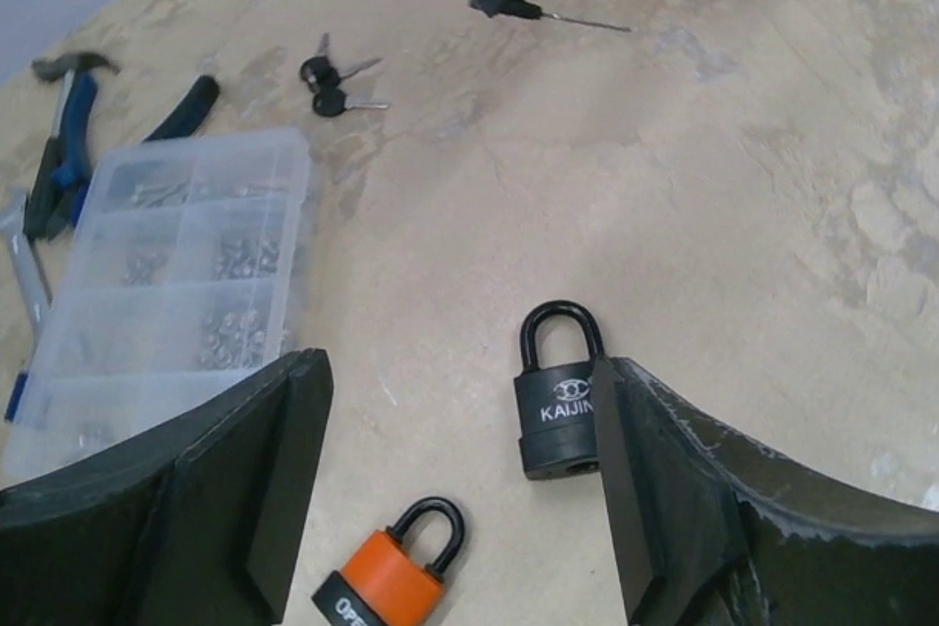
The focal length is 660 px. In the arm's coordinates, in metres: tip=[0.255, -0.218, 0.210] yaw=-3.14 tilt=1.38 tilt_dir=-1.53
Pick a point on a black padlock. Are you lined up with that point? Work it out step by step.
Black padlock: at (558, 434)
Where the gripper would land, going straight down: (549, 516)
Error right in the picture ≈ 0.008 m
Error up in the picture ≈ 0.031 m
Picture right, in the arm's axes = (cos(yaw), sin(yaw)) = (cos(-3.14), sin(-3.14)) = (-1.000, -0.002)
Picture up, in the arm's axes = (-sin(yaw), cos(yaw)) = (0.002, -1.000)
Move = error right × picture right + error up × picture up = 0.008 × (-1.000, -0.002) + 0.031 × (0.002, -1.000) = (-0.008, -0.031) m
Goal = tip + move = (0.255, -0.218) + (-0.008, -0.031) = (0.247, -0.249) m
Length of the move = √((-0.008)² + (-0.031)²) = 0.032 m
Lined up (within 0.02 m)? 0.032 ≥ 0.02, so no
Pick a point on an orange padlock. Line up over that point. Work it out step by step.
Orange padlock: at (381, 594)
Where the gripper would land, going straight down: (549, 516)
Error right in the picture ≈ -0.072 m
Error up in the picture ≈ -0.034 m
Picture right, in the arm's axes = (cos(yaw), sin(yaw)) = (cos(-3.14), sin(-3.14)) = (-1.000, -0.002)
Picture up, in the arm's axes = (-sin(yaw), cos(yaw)) = (0.002, -1.000)
Move = error right × picture right + error up × picture up = -0.072 × (-1.000, -0.002) + (-0.034) × (0.002, -1.000) = (0.072, 0.034) m
Goal = tip + move = (0.255, -0.218) + (0.072, 0.034) = (0.327, -0.184) m
Length of the move = √(0.072² + 0.034²) = 0.080 m
Lined up to begin with (within 0.02 m)? 0.080 ≥ 0.02, so no
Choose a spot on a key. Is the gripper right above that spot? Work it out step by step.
Key: at (332, 102)
Where the gripper would land, going straight down: (549, 516)
Error right in the picture ≈ -0.136 m
Error up in the picture ≈ 0.268 m
Picture right, in the arm's axes = (cos(yaw), sin(yaw)) = (cos(-3.14), sin(-3.14)) = (-1.000, -0.002)
Picture up, in the arm's axes = (-sin(yaw), cos(yaw)) = (0.002, -1.000)
Move = error right × picture right + error up × picture up = -0.136 × (-1.000, -0.002) + 0.268 × (0.002, -1.000) = (0.137, -0.268) m
Goal = tip + move = (0.255, -0.218) + (0.137, -0.268) = (0.392, -0.486) m
Length of the move = √(0.137² + (-0.268)²) = 0.301 m
Lined up (within 0.02 m)? 0.301 ≥ 0.02, so no
